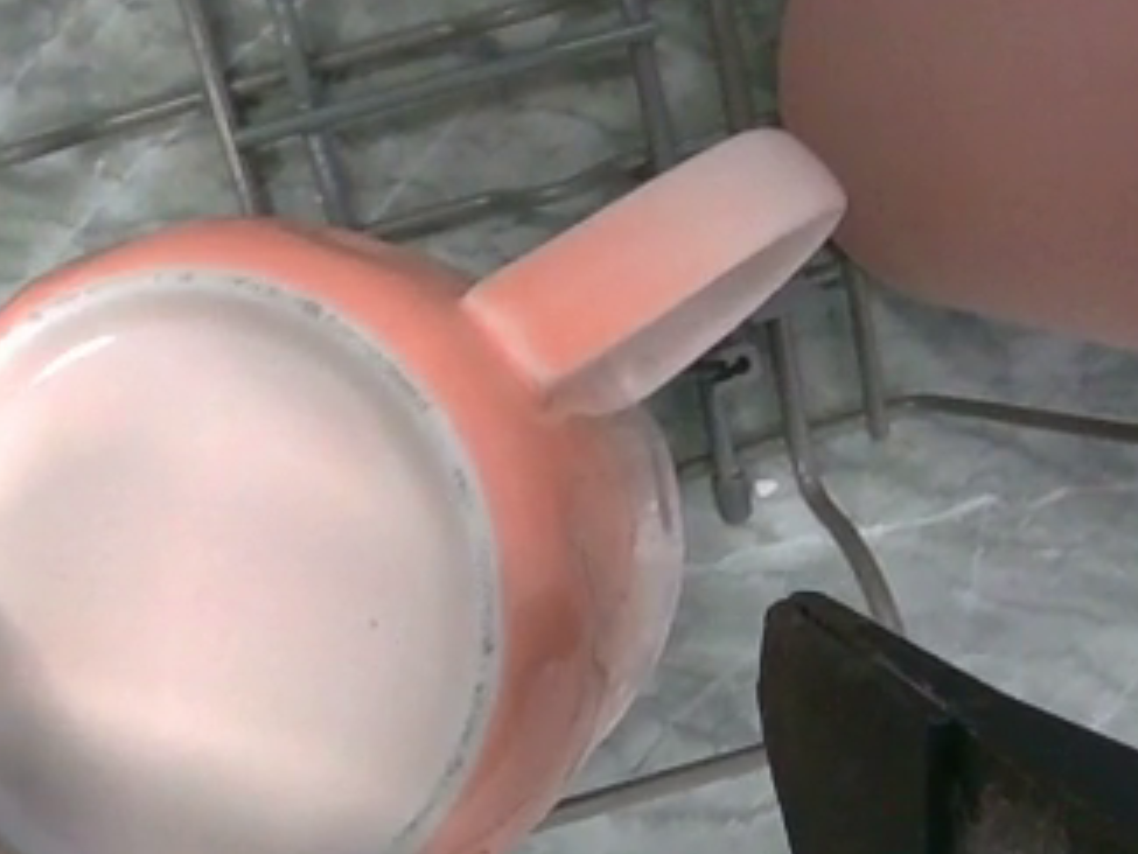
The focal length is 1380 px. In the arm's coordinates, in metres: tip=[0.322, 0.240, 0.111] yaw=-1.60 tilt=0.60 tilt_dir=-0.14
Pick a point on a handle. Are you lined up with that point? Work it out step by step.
Handle: at (625, 299)
Going straight down, the gripper lands at: (375, 603)
Offset right in the picture ≈ 0.026 m
Offset up in the picture ≈ 0.034 m
Picture right, in the arm's axes = (cos(yaw), sin(yaw)) = (cos(-1.60), sin(-1.60)) = (-0.029, -1.000)
Picture up, in the arm's axes = (-sin(yaw), cos(yaw)) = (1.000, -0.029)
Move = offset right · picture right + offset up · picture up = 0.026 · (-0.029, -1.000) + 0.034 · (1.000, -0.029) = (0.033, -0.027) m
New position = tip + move = (0.322, 0.240) + (0.033, -0.027) = (0.355, 0.213) m
Length of the move = √(0.033² + (-0.027)²) = 0.043 m
Lined up (within 0.02 m)? 0.043 ≥ 0.02, so no
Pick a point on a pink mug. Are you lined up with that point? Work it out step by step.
Pink mug: at (288, 519)
Going straight down, the gripper lands at: (375, 603)
Offset right in the picture ≈ -0.008 m
Offset up in the picture ≈ 0.015 m
Picture right, in the arm's axes = (cos(yaw), sin(yaw)) = (cos(-1.60), sin(-1.60)) = (-0.029, -1.000)
Picture up, in the arm's axes = (-sin(yaw), cos(yaw)) = (1.000, -0.029)
Move = offset right · picture right + offset up · picture up = -0.008 · (-0.029, -1.000) + 0.015 · (1.000, -0.029) = (0.015, 0.008) m
New position = tip + move = (0.322, 0.240) + (0.015, 0.008) = (0.337, 0.248) m
Length of the move = √(0.015² + 0.008²) = 0.017 m
Lined up (within 0.02 m)? 0.017 < 0.02, so yes
